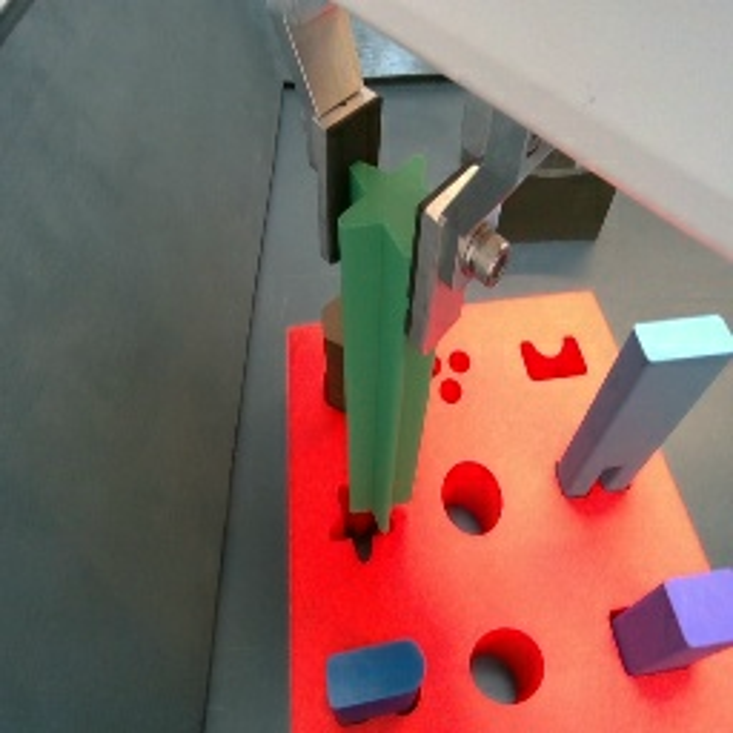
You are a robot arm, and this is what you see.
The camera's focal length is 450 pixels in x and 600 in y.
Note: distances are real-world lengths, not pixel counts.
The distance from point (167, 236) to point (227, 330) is 3 inches.
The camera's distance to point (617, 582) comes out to 9 inches.
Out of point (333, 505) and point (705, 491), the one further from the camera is point (705, 491).
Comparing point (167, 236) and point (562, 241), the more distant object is point (562, 241).
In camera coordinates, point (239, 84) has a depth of 19 inches.
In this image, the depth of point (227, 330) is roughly 14 inches.
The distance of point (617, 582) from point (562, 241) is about 11 inches.
